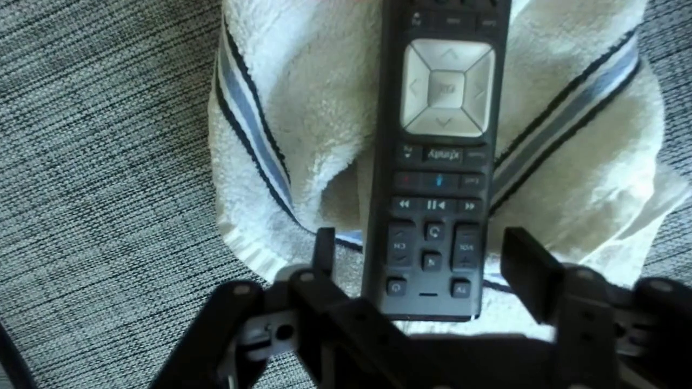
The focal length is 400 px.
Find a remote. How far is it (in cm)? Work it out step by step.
Location: (443, 34)
Endpoints: (375, 154), (493, 163)
Span in pixels = √((493 - 375)² + (163 - 154)²) = 118 px
Real span ≈ 4.6 cm
Distance = focal length · real span / span in pixels = 400 · 4.6 / 118 = 15.6 cm
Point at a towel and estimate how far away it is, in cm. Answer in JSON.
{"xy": [585, 189], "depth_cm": 15.8}
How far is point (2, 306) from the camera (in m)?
0.228
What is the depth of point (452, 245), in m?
0.159
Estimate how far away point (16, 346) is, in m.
0.233
